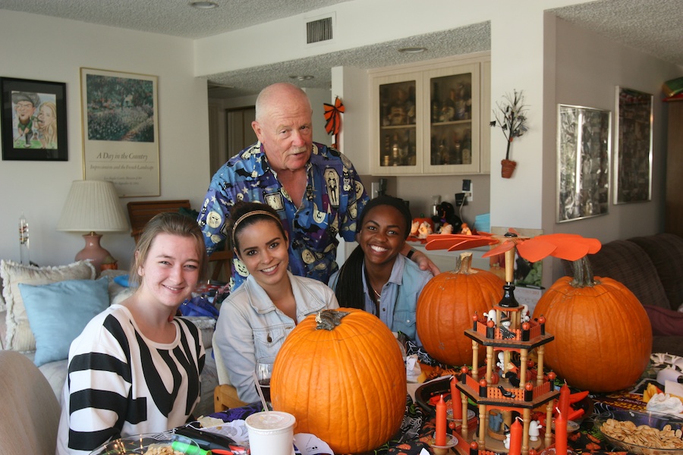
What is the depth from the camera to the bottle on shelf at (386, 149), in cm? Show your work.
Edge pixels: (386, 133), (386, 166)
Real size parallel to the image plane ≈ 30.6 cm
Apparent size = 166 − 133 = 33 px
Focal length ≈ 580 px
Distance = focal length × real size ÷ apparent size = 580 × 30.6 ÷ 33 = 537.8 cm
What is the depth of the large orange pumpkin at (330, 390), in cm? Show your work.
Edge pixels: (338, 308), (338, 454)
Real size parallel to the image plane ≈ 30.2 cm
Apparent size = 454 − 308 = 146 px
Distance = focal length × real size ÷ apparent size = 580 × 30.2 ÷ 146 = 120.0 cm
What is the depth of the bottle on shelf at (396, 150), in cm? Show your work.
Edge pixels: (396, 133), (398, 165)
Real size parallel to the image plane ≈ 29.1 cm
Apparent size = √((398 − 396)² + (165 − 133)²) = 32 px
Distance = focal length × real size ÷ apparent size = 580 × 29.1 ÷ 32 = 527.4 cm
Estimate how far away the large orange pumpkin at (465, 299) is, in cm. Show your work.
Edge pixels: (472, 253), (426, 351)
Real size parallel to the image plane ≈ 31.7 cm
Apparent size = √((472 − 426)² + (351 − 253)²) = 108 px
Distance = focal length × real size ÷ apparent size = 580 × 31.7 ÷ 108 = 170.2 cm
